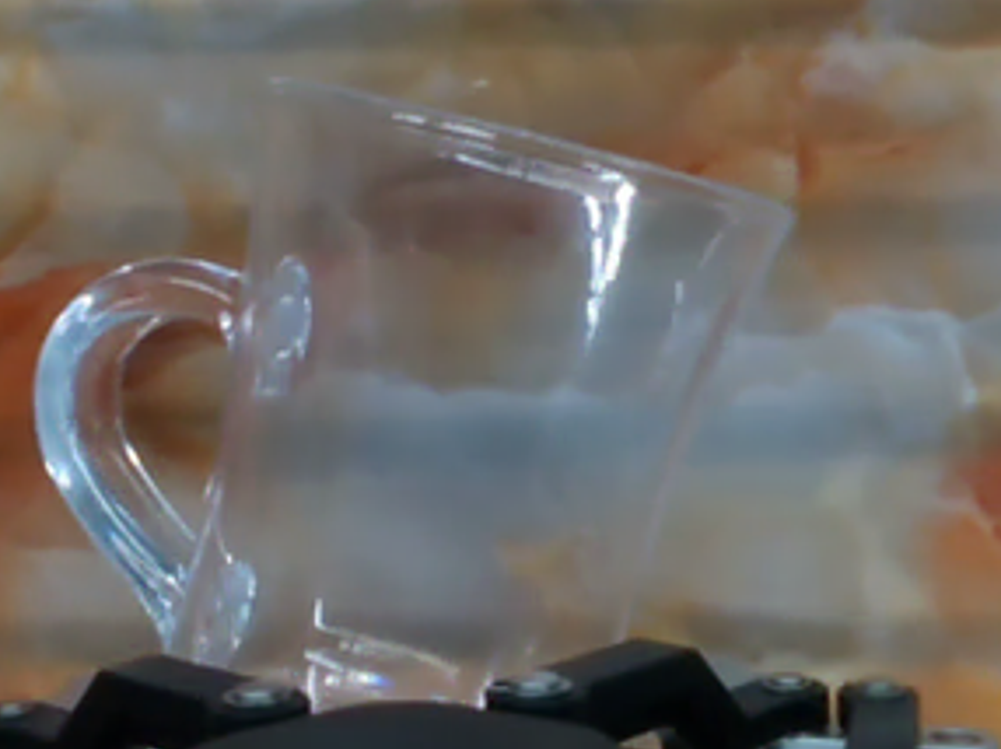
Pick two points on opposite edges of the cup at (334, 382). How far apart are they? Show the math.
True size ≈ 12.0 cm
Opposite edges: (78, 299), (667, 490)
Size in pixels = √((667 - 78)² + (490 - 299)²) = 619 px
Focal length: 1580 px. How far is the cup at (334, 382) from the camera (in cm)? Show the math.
Depth = focal length · true size / size in pixels = 1580 · 12.0 / 619 = 30.6 cm
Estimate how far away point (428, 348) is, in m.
0.307
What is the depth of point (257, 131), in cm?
31.0
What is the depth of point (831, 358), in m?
0.305
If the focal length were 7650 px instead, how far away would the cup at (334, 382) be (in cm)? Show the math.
Depth = focal length · true size / size in pixels = 7650 · 12.0 / 619 = 148.3 cm
